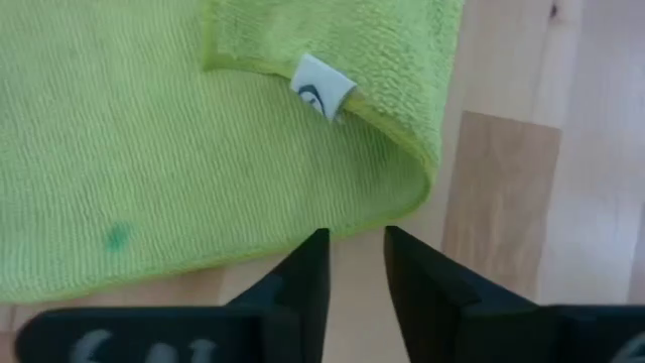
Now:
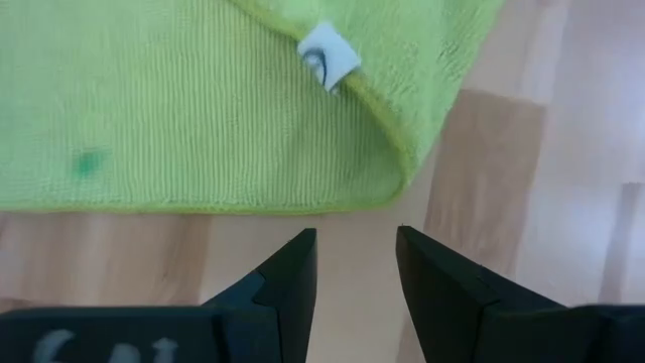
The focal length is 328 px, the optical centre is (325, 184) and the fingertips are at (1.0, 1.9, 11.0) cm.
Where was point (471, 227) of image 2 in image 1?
[488, 249]
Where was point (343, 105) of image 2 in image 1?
[349, 130]
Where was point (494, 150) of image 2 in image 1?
[508, 172]
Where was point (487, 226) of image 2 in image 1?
[506, 248]
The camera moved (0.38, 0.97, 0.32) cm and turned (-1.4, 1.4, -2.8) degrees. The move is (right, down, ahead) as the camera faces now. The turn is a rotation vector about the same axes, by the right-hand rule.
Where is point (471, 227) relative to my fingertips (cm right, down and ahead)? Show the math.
Match in image 1: (488, 249)
Lens distortion: small
With the camera's turn undone = (488, 249) rotated by (1.4, -1.4, 2.8) degrees = (474, 248)
Shift in y = 248 - 227 = 21 px
Pixels from centre = 248 - 184 = 64 px
Depth = (focal length · move down - pixels from centre · move ahead) / shift = (328 · 0.97 - 64 · 0.32) / 21 = (318.16 - 20.48) / 21 = 297.68 / 21 = 14.2 cm
Right of the camera = (x - centre x) · depth / focal length = (471 - 325) · 14.2 / 328 = 6.3 cm
Down from the camera = (y - centre y) · depth / focal length = (227 - 184) · 14.2 / 328 = 1.9 cm
From the fingertips = (right, down, depth) - fingertips = (6.3, 1.9, 14.2) - (1.0, 1.9, 11.0) = (5.3, 0.0, 3.2) cm
Would the fingertips close on that exact spot? no
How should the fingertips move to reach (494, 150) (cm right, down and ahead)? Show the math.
Match in image 1: (508, 172)
Lens distortion: small
With the camera's turn undone = (508, 172) rotated by (1.4, -1.4, 2.8) degrees = (498, 173)
Shift in y = 173 - 150 = 23 px
Pixels from centre = 173 - 184 = -11 px
Depth = (focal length · move down - pixels from centre · move ahead) / shift = (328 · 0.97 - (-11) · 0.32) / 23 = (318.16 - (-3.52)) / 23 = 321.68 / 23 = 14.0 cm
Right of the camera = (x - centre x) · depth / focal length = (494 - 325) · 14.0 / 328 = 7.2 cm
Down from the camera = (y - centre y) · depth / focal length = (150 - 184) · 14.0 / 328 = -1.5 cm
From the fingertips = (right, down, depth) - fingertips = (7.2, -1.5, 14.0) - (1.0, 1.9, 11.0) = (6.2, -3.4, 3.0) cm
Would the fingertips close on that exact spot? no
